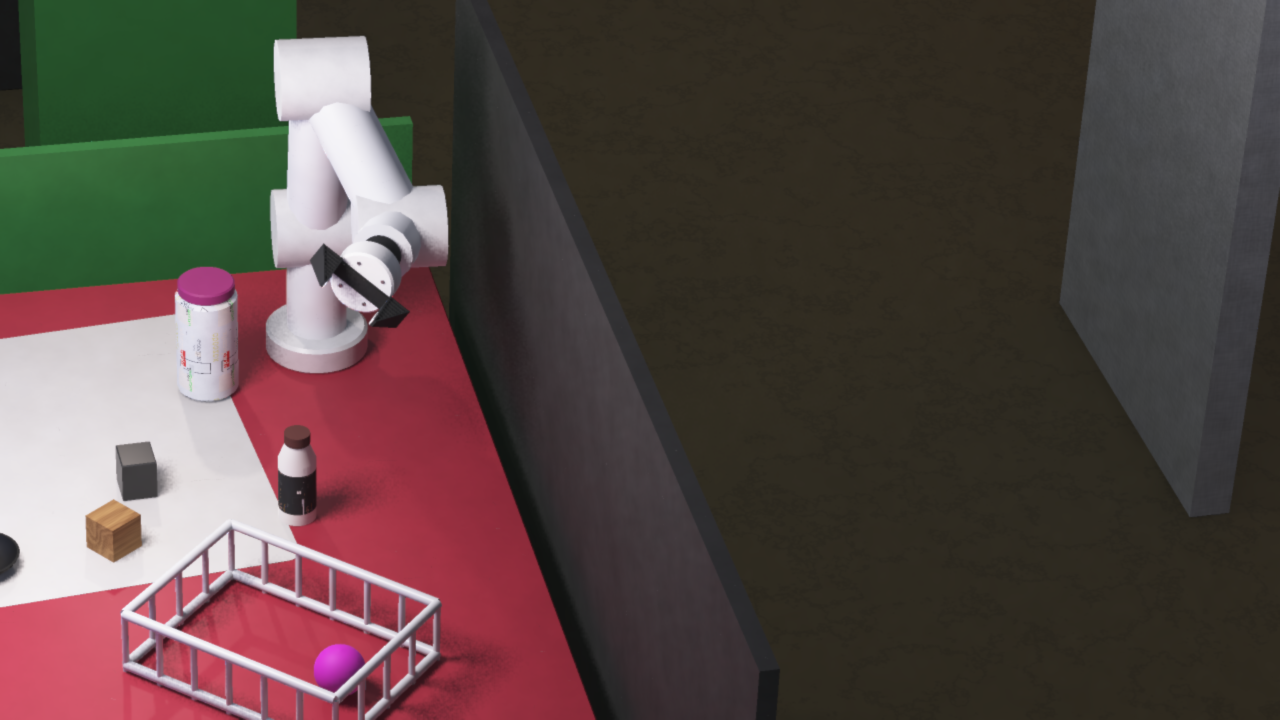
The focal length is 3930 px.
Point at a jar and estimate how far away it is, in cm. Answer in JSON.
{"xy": [206, 334], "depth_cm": 465.7}
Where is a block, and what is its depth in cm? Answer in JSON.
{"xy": [136, 471], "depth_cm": 451.9}
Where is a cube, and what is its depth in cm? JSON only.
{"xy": [113, 530], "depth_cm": 441.4}
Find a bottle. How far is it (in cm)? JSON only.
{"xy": [297, 478], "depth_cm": 447.6}
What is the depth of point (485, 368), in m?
4.872
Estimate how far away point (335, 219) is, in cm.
468.4
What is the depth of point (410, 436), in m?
4.676
